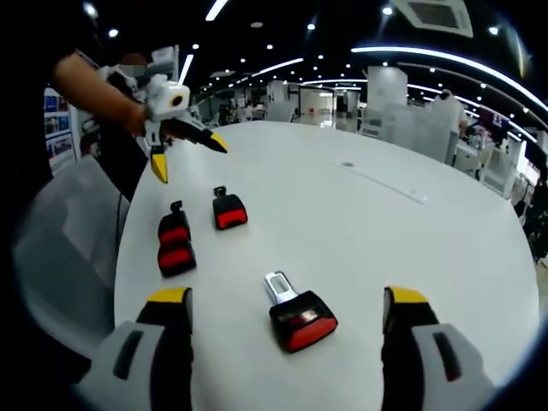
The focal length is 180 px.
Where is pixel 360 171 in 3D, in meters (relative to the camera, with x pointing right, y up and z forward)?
(0.223, 0.106, 0.459)

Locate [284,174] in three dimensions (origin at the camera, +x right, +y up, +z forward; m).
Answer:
(0.011, 0.090, 0.452)

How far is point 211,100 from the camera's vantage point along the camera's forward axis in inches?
198.44

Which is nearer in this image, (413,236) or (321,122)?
(413,236)

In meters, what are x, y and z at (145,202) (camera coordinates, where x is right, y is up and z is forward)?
(-0.347, 0.019, 0.369)

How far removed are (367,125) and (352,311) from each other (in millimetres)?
3105

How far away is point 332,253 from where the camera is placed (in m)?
0.224

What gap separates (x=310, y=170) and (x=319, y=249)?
285 millimetres

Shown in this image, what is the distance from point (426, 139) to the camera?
0.674 meters

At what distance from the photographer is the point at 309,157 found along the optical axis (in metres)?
0.566

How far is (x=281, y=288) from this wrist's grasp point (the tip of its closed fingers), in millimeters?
52

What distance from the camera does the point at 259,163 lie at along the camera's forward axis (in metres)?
0.535

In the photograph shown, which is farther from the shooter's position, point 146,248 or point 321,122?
point 321,122

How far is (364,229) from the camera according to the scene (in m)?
0.258

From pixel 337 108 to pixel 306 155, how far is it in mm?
5864

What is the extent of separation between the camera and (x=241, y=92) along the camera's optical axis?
5387 millimetres

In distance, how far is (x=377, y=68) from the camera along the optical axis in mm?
3160

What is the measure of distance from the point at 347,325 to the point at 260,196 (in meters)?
0.277

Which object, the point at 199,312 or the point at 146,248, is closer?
the point at 199,312

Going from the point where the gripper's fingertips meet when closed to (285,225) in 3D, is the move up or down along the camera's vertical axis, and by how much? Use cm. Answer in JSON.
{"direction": "up", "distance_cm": 3.8}

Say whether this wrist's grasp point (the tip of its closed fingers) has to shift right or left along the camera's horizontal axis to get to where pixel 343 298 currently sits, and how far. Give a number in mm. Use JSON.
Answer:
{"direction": "right", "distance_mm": 63}

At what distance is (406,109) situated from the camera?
746 millimetres

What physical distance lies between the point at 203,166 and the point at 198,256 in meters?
0.413

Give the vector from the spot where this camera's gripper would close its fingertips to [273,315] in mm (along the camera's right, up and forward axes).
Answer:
(-10, -29, 11)

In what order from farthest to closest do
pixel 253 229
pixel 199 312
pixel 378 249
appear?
pixel 253 229, pixel 378 249, pixel 199 312

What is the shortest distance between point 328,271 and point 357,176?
314mm

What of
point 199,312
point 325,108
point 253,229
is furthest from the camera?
point 325,108
